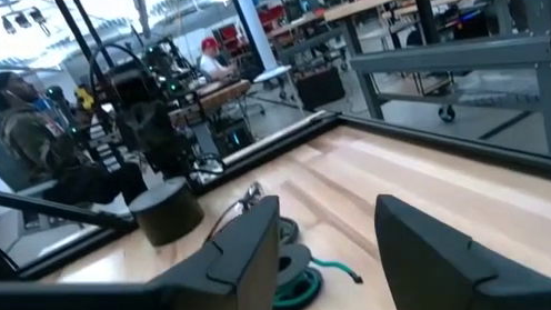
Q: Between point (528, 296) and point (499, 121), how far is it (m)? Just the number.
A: 2.63
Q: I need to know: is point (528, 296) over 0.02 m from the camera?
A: Yes.
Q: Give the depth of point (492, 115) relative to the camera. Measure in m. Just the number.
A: 2.36
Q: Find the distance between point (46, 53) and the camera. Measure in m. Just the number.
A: 4.91
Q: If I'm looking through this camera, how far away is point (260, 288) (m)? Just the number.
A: 0.07
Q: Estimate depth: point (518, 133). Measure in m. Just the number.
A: 2.01
